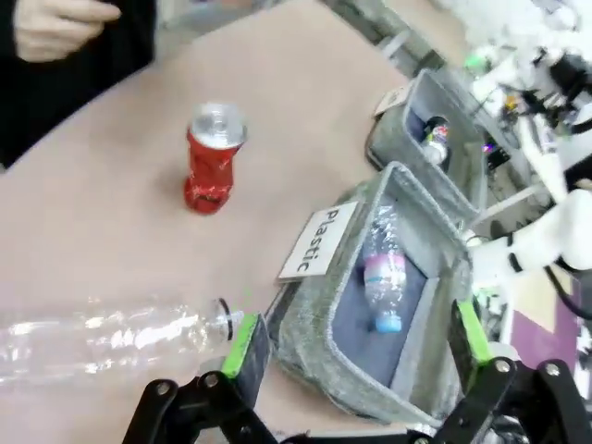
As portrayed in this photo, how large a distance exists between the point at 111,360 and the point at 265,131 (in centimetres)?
35.2

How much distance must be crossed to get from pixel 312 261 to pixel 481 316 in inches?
24.74

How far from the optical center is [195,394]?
3.61 inches

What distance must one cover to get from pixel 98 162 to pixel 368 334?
39.0 cm

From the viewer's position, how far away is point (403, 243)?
19.41 inches

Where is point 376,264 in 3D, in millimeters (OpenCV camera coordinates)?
(101, 47, 415)

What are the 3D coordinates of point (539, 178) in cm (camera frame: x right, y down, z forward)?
(140.1, -27.6, 156.1)

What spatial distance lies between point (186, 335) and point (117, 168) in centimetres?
19.8

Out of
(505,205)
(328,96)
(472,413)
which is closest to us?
(472,413)

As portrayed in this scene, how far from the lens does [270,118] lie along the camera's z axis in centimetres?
47.9

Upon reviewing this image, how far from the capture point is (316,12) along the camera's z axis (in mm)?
683

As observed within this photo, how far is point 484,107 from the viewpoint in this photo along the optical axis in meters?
1.440

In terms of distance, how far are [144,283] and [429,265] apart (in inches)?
16.23

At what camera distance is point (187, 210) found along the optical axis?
1.197 feet

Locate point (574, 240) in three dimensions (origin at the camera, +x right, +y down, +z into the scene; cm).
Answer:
(57.8, 2.9, 52.4)

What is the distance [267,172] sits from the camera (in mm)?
439

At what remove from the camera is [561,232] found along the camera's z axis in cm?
57.6

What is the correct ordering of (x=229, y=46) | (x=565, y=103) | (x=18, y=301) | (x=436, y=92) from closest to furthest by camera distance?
(x=18, y=301) < (x=565, y=103) < (x=229, y=46) < (x=436, y=92)

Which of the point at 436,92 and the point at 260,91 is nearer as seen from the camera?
the point at 260,91

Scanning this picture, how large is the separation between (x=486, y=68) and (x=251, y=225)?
221.4cm

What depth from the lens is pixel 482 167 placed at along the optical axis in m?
0.604

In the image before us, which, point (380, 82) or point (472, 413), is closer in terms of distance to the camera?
point (472, 413)

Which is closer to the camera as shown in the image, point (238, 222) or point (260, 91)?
point (238, 222)
